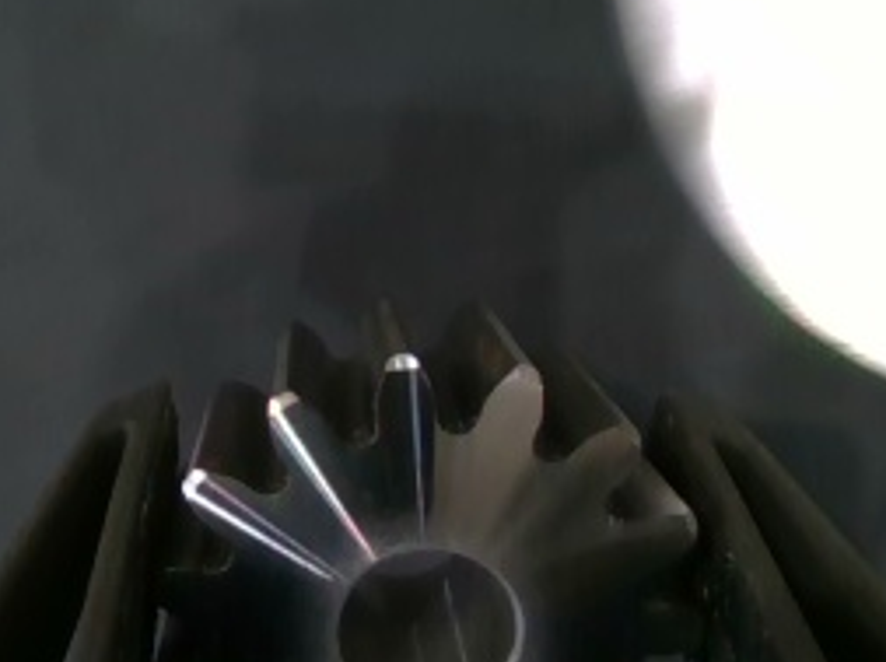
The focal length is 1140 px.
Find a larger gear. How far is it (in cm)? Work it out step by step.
Position in the image: (450, 520)
Opposite edges: (204, 564), (629, 604)
Size in the image = sqrt((629 - 204)^2 + (604 - 564)^2) = 427 px
True size ≈ 3.8 cm
Depth = focal length * true size / size in the image = 1140 * 3.8 / 427 = 10.1 cm
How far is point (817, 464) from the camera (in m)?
0.168
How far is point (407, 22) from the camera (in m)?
0.150
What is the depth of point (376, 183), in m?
0.158
